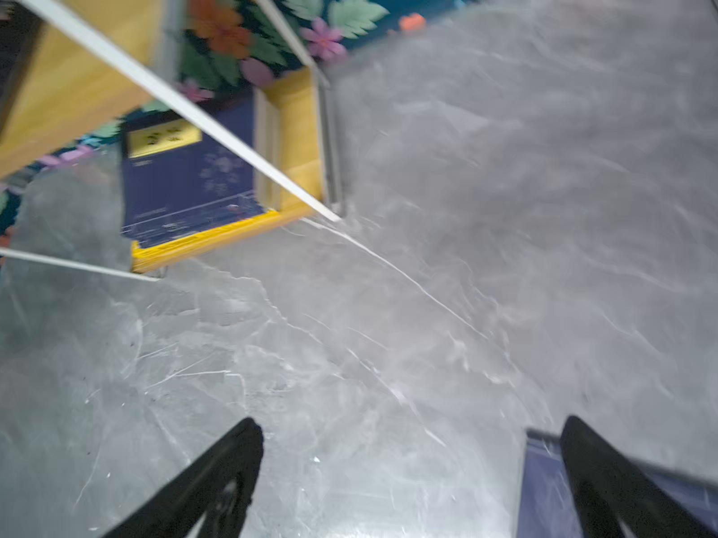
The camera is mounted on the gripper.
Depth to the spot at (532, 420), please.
approx. 23.9 cm
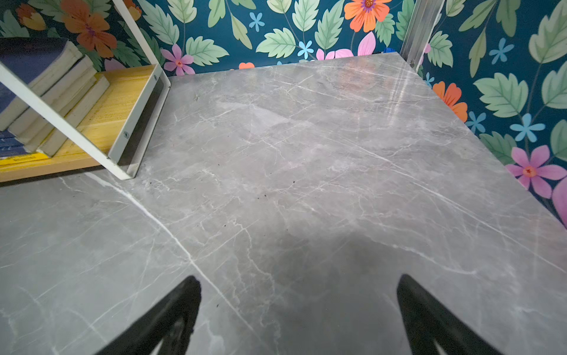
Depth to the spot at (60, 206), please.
approx. 21.4 cm
